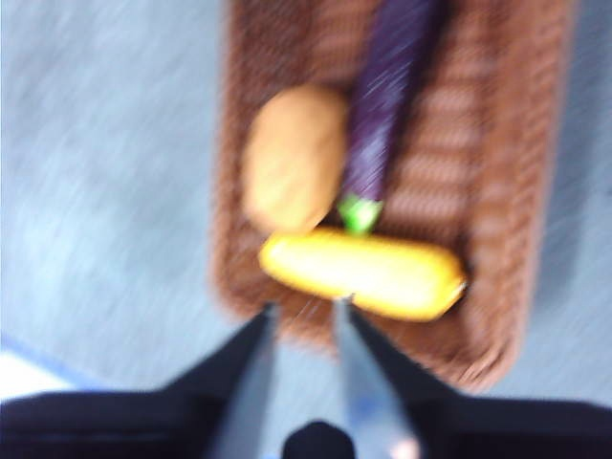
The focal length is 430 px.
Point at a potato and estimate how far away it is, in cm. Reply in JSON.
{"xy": [292, 159], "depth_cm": 25.5}
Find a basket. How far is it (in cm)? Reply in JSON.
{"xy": [521, 191], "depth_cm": 20.7}
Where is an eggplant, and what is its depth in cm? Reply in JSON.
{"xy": [383, 106], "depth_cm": 25.9}
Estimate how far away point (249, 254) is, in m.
0.32
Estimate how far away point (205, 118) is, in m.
0.37
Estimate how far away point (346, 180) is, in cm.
27.6
